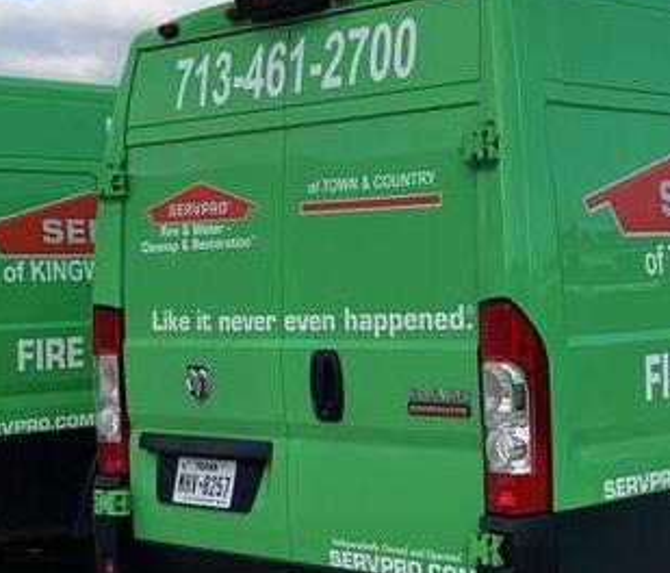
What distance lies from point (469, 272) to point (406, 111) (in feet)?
1.83

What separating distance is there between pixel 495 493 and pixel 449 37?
135cm

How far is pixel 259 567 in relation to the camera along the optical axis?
16.2ft

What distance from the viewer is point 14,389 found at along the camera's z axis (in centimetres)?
702

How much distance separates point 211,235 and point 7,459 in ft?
7.87

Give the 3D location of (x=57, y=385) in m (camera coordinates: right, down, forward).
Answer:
(-1.36, 0.49, 7.18)

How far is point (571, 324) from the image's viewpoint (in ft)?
13.8

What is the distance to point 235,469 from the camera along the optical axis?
5.02m

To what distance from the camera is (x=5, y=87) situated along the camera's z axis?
723 cm

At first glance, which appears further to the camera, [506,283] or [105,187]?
[105,187]

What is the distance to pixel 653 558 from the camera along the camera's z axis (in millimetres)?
4428

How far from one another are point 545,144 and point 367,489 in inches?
48.0

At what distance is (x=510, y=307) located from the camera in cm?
412

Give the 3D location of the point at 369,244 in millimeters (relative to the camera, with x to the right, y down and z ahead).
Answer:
(109, -131, 4577)

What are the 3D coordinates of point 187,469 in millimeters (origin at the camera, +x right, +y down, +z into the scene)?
(-528, 657, 5210)

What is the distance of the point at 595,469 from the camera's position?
4243 mm

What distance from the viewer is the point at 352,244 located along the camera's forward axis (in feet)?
15.2

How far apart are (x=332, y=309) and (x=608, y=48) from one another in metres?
1.19

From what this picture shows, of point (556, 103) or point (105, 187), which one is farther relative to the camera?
point (105, 187)

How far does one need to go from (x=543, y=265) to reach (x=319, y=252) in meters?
0.87
